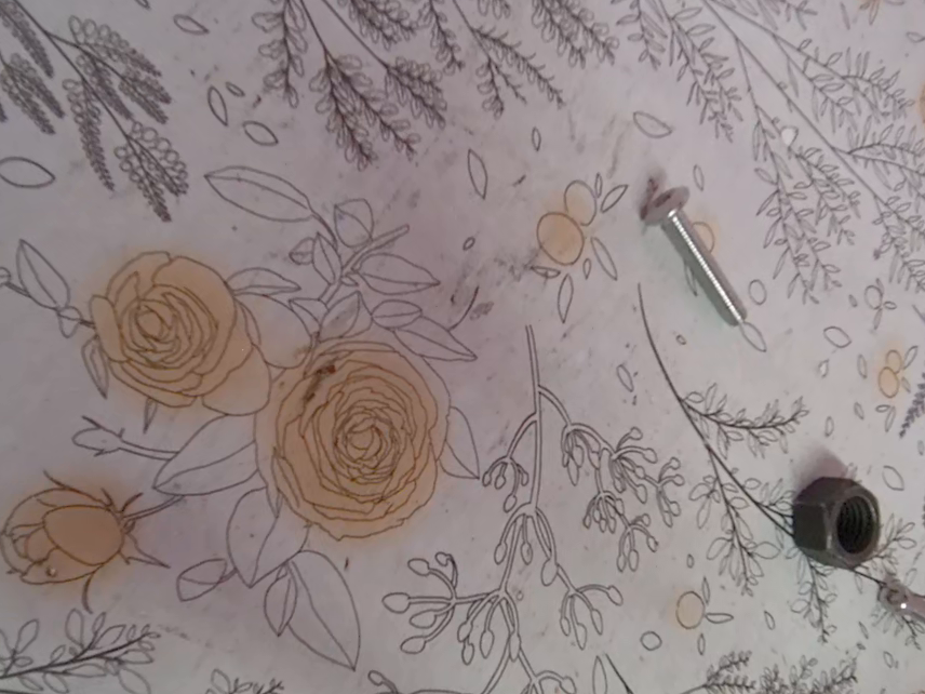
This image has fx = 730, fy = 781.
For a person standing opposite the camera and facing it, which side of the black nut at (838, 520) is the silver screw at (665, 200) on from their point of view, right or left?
right
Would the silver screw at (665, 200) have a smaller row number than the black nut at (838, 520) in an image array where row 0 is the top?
yes
